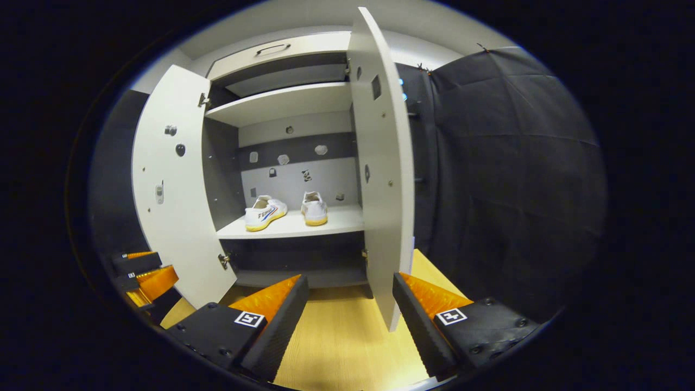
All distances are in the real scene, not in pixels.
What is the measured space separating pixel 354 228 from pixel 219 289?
1.518 ft

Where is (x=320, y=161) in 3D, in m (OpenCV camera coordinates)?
(-0.113, -0.177, 0.668)

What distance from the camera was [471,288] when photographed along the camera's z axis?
2.340 ft

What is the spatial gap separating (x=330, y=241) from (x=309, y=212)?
30.8 centimetres

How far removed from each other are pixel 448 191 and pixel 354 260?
761mm

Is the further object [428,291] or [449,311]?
[428,291]

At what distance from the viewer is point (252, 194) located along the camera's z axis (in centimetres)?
67.2

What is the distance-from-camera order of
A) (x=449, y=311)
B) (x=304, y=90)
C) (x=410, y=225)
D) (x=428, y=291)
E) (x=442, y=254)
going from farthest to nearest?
(x=442, y=254)
(x=304, y=90)
(x=410, y=225)
(x=428, y=291)
(x=449, y=311)

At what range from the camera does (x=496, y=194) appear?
0.601 metres

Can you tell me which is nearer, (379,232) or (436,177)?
(379,232)

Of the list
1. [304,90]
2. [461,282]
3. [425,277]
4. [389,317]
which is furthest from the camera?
[461,282]

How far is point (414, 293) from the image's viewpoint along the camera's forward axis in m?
0.099

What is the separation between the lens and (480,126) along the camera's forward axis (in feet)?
2.004

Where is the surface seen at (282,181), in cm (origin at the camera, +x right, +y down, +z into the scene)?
(-27.1, -9.0, 67.4)

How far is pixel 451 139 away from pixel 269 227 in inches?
41.76

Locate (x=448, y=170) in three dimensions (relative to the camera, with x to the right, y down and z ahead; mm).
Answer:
(615, -209, 922)

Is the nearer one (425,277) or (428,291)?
(428,291)

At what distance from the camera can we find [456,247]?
88.2 cm

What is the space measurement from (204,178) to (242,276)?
394 mm

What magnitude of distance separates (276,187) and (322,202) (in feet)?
1.001

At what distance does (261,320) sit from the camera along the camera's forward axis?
6.0 cm

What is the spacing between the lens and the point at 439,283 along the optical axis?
541 mm

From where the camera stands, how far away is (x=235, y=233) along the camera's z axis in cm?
42.1
